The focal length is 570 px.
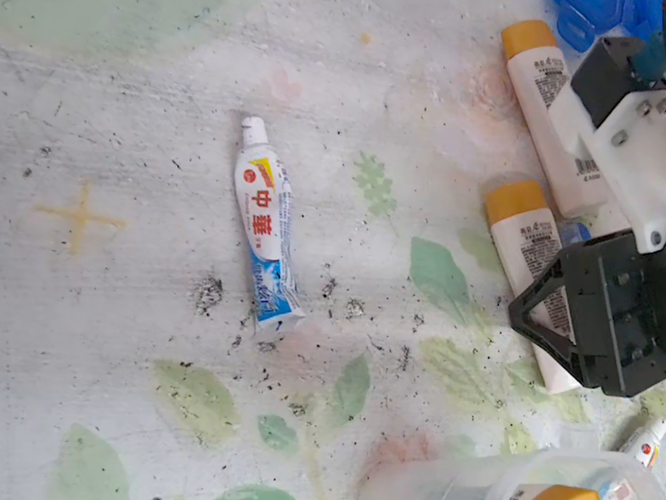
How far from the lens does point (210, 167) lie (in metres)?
0.305

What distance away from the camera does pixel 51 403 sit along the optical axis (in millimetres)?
257

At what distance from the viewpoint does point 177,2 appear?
32.6 cm

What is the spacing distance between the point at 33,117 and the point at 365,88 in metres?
0.157

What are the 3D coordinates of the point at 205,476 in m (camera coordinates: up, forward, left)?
(-0.095, 0.262, 0.054)

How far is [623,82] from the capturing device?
0.249 m

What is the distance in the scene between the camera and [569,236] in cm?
35.1

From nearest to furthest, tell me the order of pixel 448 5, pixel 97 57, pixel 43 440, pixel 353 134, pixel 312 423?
pixel 43 440, pixel 312 423, pixel 97 57, pixel 353 134, pixel 448 5

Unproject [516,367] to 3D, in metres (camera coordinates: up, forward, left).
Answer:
(-0.064, 0.318, -0.108)

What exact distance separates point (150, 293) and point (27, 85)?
0.318 ft

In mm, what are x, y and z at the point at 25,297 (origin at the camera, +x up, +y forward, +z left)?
(-21, 267, 119)

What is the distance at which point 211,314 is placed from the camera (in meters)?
0.284

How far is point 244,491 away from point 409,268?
5.36 inches

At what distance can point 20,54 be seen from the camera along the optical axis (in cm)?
29.8

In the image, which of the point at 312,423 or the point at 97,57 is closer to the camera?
the point at 312,423

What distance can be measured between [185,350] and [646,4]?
410mm

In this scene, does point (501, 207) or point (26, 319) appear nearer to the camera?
point (26, 319)

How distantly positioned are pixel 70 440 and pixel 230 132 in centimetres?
15.1

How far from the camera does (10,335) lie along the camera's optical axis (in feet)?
0.859

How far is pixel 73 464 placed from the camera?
252 millimetres

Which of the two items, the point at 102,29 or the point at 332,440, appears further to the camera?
the point at 102,29

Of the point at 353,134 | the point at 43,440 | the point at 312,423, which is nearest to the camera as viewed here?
the point at 43,440

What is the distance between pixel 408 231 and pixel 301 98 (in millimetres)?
86
